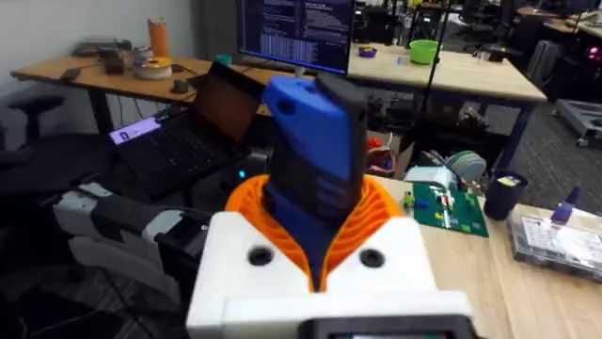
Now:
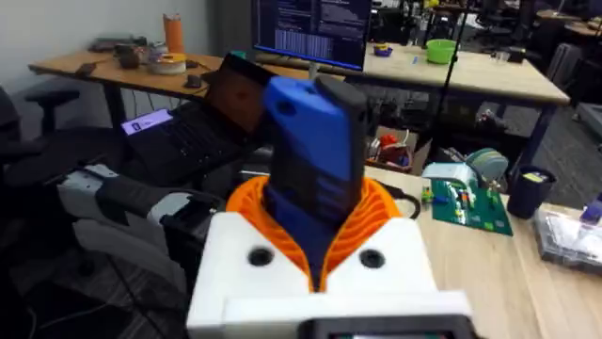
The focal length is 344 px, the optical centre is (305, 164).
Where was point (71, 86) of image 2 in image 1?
[55, 92]
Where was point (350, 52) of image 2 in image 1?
[334, 56]
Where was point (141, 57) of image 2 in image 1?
[126, 62]
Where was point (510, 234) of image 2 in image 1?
[486, 235]
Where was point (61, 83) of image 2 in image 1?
[45, 89]
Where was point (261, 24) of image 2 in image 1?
[247, 28]
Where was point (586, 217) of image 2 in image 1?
[555, 217]
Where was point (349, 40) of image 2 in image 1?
[333, 45]
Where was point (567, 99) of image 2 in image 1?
[544, 98]
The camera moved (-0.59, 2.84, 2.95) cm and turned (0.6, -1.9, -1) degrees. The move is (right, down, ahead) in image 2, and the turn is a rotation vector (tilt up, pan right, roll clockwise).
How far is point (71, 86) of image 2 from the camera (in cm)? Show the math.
Match in image 1: (55, 92)
Lens distortion: small
Without the rotation = (55, 92) rotated by (-0.6, 1.9, 1) degrees = (74, 93)
Shift in y = 93 - 86 = 7 px, too small to triangulate
Estimated depth ≈ 184.9 cm
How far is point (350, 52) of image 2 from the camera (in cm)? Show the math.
Match in image 1: (334, 56)
Lens distortion: small
Without the rotation = (334, 56) rotated by (-0.6, 1.9, 1) degrees = (347, 60)
Shift in y = 60 - 52 = 8 px, too small to triangulate
Estimated depth ≈ 137.5 cm
